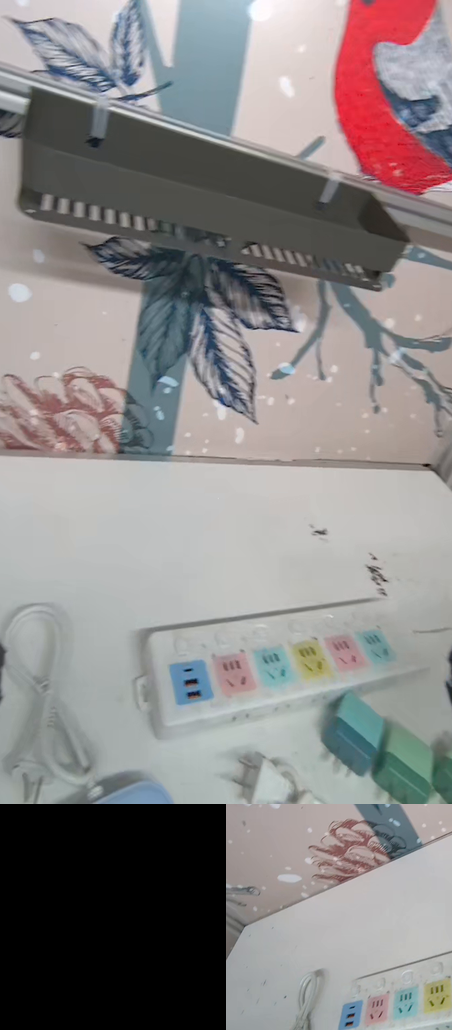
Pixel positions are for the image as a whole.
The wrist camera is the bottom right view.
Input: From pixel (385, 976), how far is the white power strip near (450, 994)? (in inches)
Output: about 4.1 in
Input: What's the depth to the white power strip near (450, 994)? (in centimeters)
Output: about 28.0 cm
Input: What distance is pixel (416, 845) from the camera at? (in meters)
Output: about 0.584 m
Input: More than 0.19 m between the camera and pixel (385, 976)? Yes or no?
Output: yes
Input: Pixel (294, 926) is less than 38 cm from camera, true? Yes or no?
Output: no
